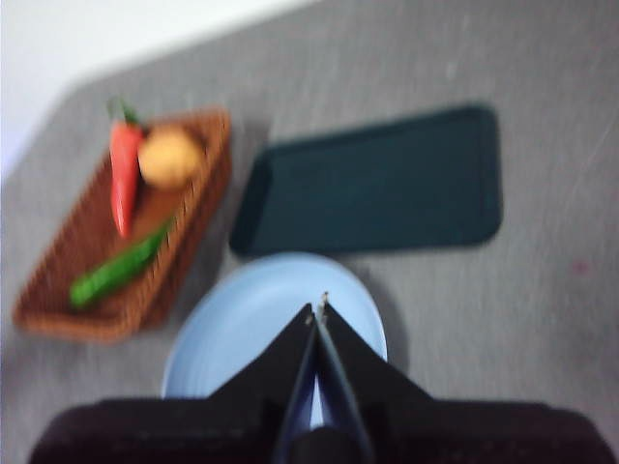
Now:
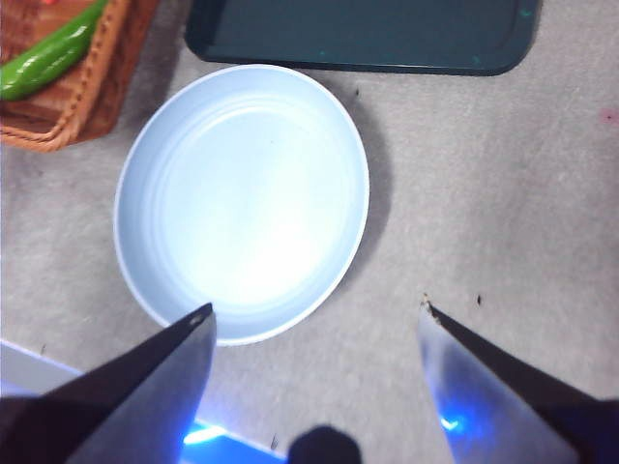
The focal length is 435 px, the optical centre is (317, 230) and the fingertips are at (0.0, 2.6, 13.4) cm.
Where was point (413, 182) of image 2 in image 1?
[425, 337]
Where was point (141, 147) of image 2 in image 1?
[190, 328]
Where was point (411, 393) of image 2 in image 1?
out of view
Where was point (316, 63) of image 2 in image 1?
[333, 249]
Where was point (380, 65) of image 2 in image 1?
[385, 247]
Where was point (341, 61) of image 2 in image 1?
[353, 247]
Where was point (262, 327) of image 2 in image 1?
out of view
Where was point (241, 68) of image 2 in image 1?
[273, 257]
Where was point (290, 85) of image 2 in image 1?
[313, 267]
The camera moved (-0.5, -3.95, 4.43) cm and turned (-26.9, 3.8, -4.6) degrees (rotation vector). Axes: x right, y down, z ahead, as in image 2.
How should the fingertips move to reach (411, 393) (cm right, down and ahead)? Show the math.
In image 1: out of view, so can't triangulate
Estimated depth ≈ 27.1 cm
Right of the camera = (x - centre x) * depth / focal length = (411 - 317) * 27.1 / 435 = 5.9 cm
Down from the camera = (y - centre y) * depth / focal length = (393 - 230) * 27.1 / 435 = 10.2 cm
Offset = (right, down, depth) - fingertips = (5.9, 10.2, 27.1) - (0.0, 2.6, 13.4) = (5.9, 7.6, 13.7) cm
Between the fingers? no
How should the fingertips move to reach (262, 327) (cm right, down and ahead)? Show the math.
In image 1: out of view, so can't triangulate
Estimated depth ≈ 28.6 cm
Right of the camera = (x - centre x) * depth / focal length = (262 - 317) * 28.6 / 435 = -3.6 cm
Down from the camera = (y - centre y) * depth / focal length = (327 - 230) * 28.6 / 435 = 6.4 cm
Offset = (right, down, depth) - fingertips = (-3.6, 6.4, 28.6) - (0.0, 2.6, 13.4) = (-3.6, 3.8, 15.2) cm
Between the fingers? no
